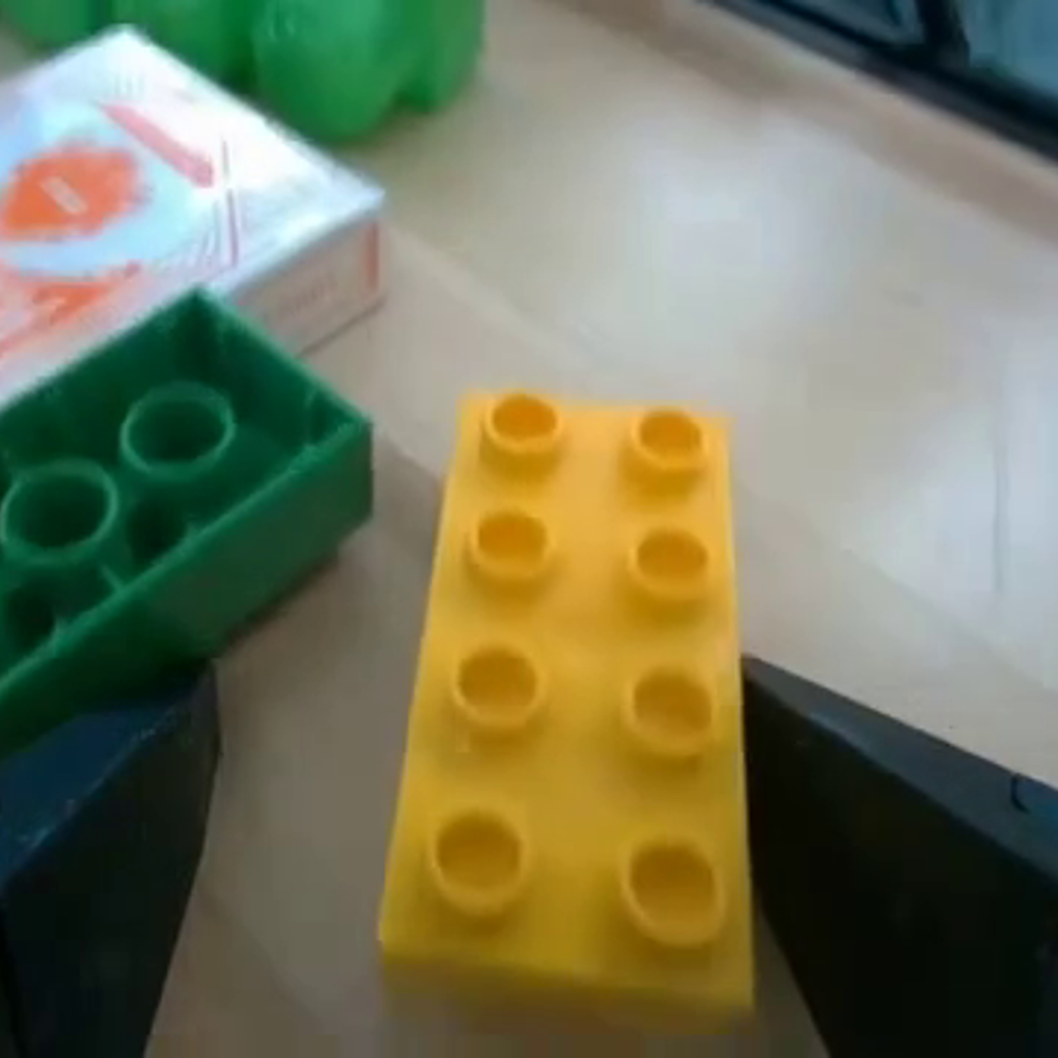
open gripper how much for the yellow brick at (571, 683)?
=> approx. 3.0 cm
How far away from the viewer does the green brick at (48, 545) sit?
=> approx. 10.3 cm
